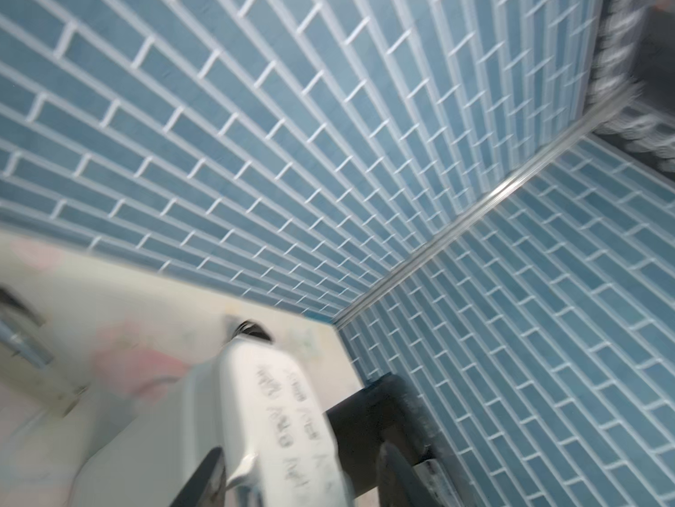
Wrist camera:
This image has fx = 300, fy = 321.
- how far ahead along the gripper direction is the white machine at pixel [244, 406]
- 2.8 in.
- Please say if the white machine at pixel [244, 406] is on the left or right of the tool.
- Left.
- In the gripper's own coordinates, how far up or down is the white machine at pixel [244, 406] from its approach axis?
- 2.5 in down.
